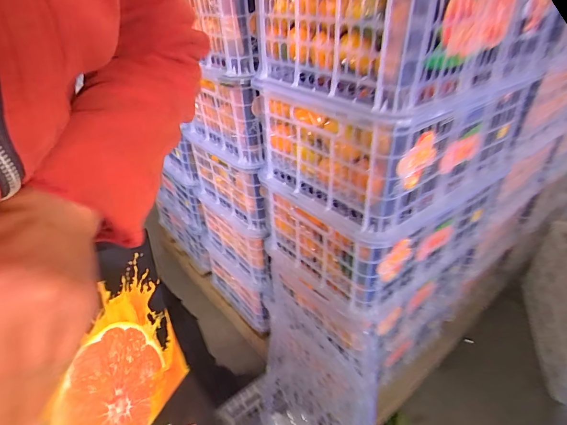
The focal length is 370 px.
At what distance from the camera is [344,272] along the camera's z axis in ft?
2.043

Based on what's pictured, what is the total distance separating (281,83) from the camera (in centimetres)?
57.2

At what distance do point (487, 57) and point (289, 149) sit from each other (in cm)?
31.3

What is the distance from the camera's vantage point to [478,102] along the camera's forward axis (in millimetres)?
546

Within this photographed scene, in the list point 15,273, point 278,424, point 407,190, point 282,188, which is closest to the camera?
point 15,273

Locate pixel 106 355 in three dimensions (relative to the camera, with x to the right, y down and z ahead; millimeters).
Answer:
(-128, 104, 267)

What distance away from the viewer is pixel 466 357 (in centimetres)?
108.3

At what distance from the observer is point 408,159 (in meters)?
0.470

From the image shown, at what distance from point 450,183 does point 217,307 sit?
2.820 ft

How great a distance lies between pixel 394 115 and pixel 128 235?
325 millimetres

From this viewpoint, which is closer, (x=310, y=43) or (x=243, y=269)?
(x=310, y=43)

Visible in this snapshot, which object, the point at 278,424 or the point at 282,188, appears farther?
the point at 278,424

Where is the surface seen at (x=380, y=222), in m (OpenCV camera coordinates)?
(0.136, 0.014, 0.517)

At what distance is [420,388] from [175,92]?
103.0cm

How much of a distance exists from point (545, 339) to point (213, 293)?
99.8cm

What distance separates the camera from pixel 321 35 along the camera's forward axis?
483mm

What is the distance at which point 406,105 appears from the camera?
1.423 ft

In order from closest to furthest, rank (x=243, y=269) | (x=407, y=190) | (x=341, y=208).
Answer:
1. (x=407, y=190)
2. (x=341, y=208)
3. (x=243, y=269)

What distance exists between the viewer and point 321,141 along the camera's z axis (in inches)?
21.84

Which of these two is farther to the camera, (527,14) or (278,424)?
(278,424)

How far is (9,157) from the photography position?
0.172 meters

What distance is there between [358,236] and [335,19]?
0.955ft

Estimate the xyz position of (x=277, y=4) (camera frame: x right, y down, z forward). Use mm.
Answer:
(-8, -294, 522)
